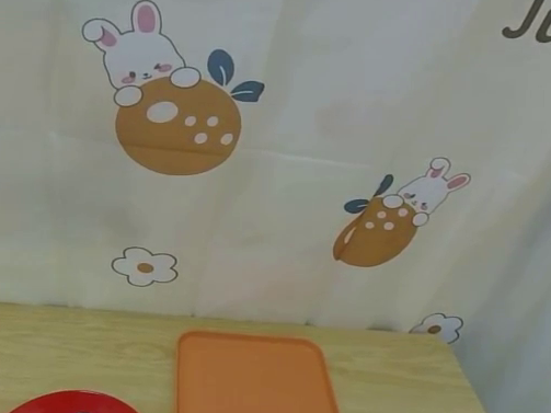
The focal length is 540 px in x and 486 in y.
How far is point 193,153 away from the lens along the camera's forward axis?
23.17 inches

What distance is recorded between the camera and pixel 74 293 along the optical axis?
74.9 cm

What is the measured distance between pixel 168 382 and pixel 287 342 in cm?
20.1

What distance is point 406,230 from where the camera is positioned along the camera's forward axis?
774 mm

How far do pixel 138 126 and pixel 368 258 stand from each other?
1.347 ft

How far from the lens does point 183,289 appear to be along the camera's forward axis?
2.513 feet

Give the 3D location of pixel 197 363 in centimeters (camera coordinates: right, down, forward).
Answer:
(-10.9, 24.1, 73.8)

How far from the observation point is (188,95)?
0.543 m

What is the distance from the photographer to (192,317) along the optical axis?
32.55 inches

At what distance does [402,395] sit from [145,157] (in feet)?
1.713

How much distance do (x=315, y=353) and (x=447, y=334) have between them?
269 mm

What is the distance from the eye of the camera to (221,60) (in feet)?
1.713

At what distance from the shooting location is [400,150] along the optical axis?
68.4 centimetres

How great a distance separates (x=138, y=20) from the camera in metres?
0.481

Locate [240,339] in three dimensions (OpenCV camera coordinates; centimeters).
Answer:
(-5.3, 22.0, 80.0)

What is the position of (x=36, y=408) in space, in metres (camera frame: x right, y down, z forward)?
(-0.254, 0.239, 0.552)

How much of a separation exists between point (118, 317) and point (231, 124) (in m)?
0.402
